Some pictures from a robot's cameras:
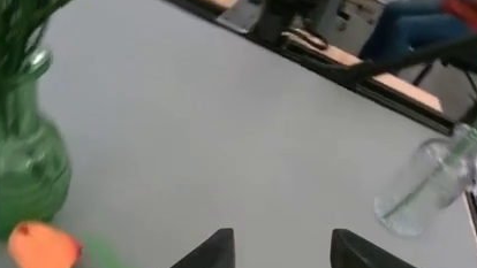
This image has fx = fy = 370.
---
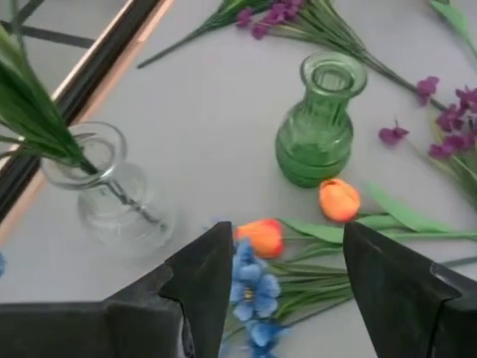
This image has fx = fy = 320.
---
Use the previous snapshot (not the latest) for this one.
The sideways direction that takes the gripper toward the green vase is left.
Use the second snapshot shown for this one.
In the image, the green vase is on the right.
